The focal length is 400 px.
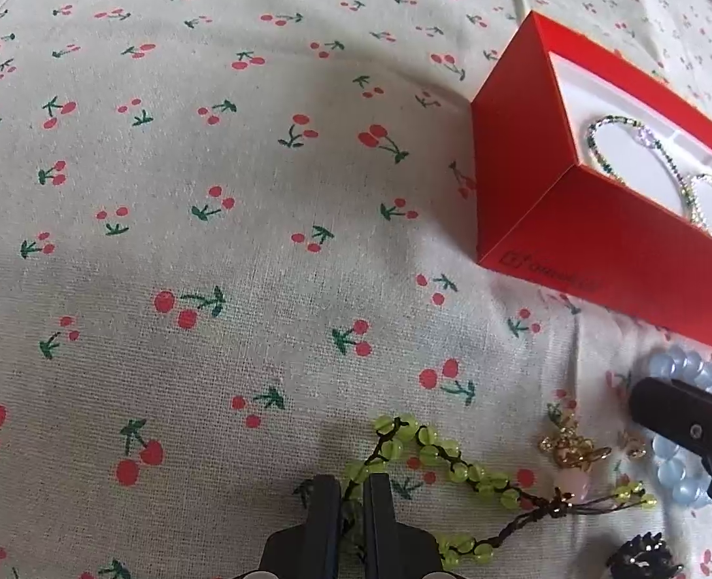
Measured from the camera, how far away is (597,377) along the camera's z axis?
0.159 metres

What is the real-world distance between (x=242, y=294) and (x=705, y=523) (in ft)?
0.664

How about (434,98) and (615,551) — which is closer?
(615,551)

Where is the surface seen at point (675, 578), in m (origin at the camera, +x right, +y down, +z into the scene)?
(0.122, 0.103, 0.127)

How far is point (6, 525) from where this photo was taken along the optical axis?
0.303 ft

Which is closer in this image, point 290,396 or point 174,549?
point 174,549

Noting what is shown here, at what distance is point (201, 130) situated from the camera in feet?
0.516

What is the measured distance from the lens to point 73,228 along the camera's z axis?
0.435 feet

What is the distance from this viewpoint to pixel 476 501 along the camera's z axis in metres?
0.128

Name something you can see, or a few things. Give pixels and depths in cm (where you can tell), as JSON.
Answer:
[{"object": "green bead bracelet", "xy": [443, 460]}, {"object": "cherry-print bedspread", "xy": [162, 211], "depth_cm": 14.1}, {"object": "small gold charm", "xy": [574, 447], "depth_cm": 14.3}]

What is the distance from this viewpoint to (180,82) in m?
0.166

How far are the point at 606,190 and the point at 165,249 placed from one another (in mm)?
129

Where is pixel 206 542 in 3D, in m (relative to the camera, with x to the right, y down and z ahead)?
(-0.038, 0.063, 0.106)

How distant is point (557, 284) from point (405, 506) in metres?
0.097

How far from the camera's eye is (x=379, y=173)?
0.165 m

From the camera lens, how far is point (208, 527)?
108mm

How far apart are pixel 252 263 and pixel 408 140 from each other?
80mm

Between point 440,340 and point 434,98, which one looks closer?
point 440,340
